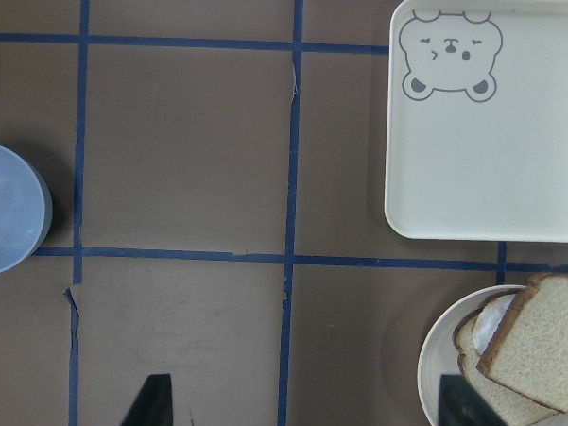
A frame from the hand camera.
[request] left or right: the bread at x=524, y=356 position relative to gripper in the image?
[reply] Right.
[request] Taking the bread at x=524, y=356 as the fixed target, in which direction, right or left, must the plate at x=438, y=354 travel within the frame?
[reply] Right.
